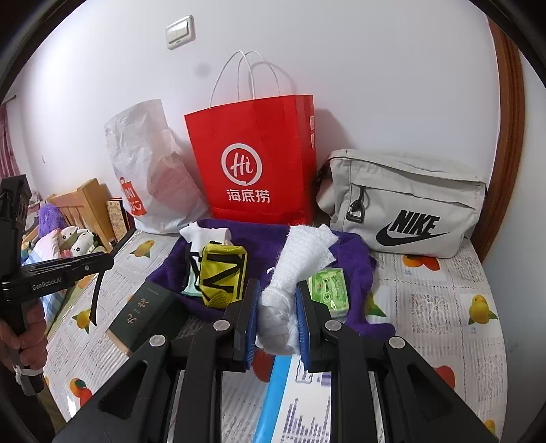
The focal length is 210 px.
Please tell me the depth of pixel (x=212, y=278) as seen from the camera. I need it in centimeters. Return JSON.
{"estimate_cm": 30.9}

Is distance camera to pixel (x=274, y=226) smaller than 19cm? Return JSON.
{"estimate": false}

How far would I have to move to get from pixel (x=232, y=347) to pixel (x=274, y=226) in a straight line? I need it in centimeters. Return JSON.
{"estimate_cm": 34.2}

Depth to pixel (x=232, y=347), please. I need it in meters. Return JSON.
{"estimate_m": 0.069}

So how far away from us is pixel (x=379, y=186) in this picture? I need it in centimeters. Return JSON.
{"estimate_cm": 31.3}

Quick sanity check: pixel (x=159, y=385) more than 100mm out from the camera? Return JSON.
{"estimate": false}

